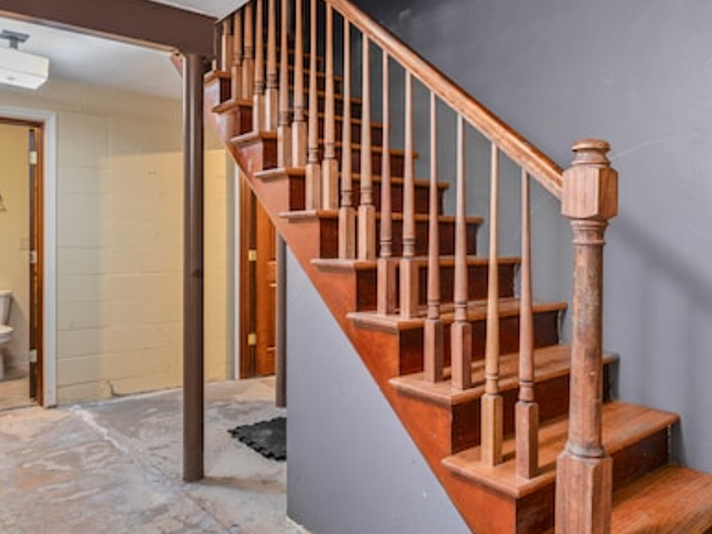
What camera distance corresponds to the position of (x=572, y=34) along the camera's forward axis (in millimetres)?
2186

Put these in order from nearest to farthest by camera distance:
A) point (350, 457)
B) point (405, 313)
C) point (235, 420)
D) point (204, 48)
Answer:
point (405, 313), point (350, 457), point (204, 48), point (235, 420)

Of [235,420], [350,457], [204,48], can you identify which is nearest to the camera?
[350,457]

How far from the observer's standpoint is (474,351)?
2.00 meters

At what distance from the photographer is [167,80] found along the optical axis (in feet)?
13.9

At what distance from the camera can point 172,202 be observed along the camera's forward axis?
189 inches

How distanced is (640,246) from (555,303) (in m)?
0.43

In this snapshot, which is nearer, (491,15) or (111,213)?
(491,15)

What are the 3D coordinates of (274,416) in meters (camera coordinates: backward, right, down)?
(-4.00, -0.51, 0.97)

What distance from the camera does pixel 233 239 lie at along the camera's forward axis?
16.6 ft

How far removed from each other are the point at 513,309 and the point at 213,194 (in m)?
3.46

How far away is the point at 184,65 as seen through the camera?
2967mm

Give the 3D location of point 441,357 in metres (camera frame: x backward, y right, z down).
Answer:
(-1.71, 0.25, 0.26)

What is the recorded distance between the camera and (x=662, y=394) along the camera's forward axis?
191 cm

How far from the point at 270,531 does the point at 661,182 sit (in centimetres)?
199

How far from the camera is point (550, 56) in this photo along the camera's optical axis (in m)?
2.27

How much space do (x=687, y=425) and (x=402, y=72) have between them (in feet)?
6.94

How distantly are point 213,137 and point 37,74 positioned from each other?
1646 mm

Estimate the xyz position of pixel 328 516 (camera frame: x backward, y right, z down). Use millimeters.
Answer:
(-2298, -93, 939)

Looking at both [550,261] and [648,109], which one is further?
[550,261]

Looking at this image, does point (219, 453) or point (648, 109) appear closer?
point (648, 109)

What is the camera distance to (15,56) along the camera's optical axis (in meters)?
3.55

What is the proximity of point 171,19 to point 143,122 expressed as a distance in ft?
6.40
